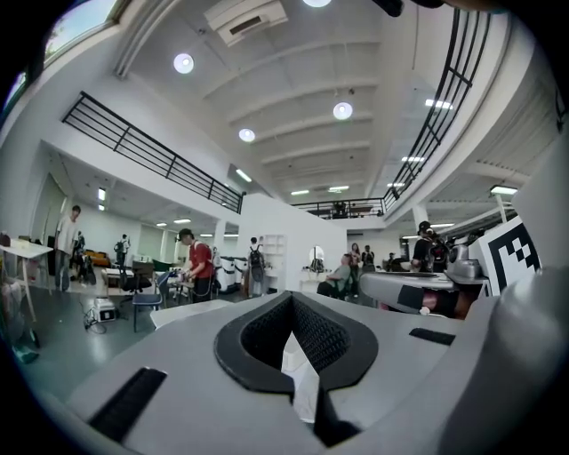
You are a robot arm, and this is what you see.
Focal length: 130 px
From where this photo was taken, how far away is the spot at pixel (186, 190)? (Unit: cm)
316 centimetres
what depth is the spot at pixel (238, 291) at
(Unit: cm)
371 centimetres
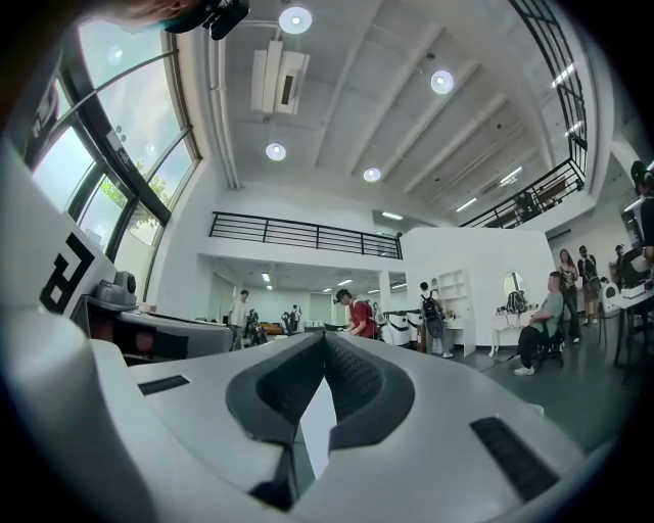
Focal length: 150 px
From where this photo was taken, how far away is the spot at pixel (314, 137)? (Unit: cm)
404 centimetres
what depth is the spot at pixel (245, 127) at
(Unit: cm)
343 centimetres
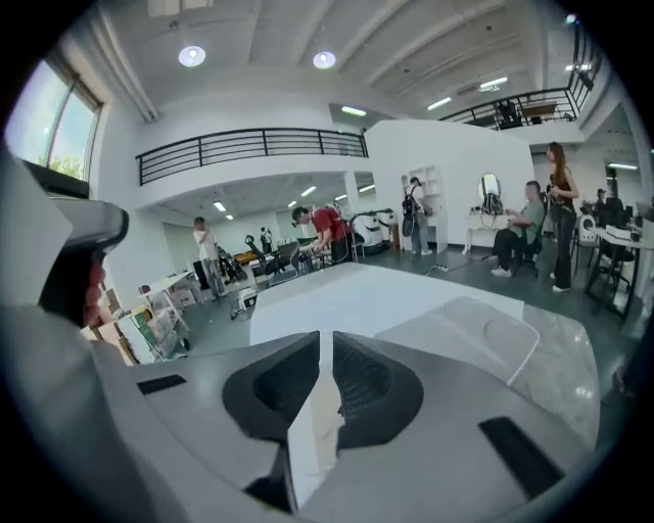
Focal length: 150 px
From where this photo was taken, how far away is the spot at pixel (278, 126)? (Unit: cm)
314 centimetres
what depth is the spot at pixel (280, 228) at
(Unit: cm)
786 centimetres
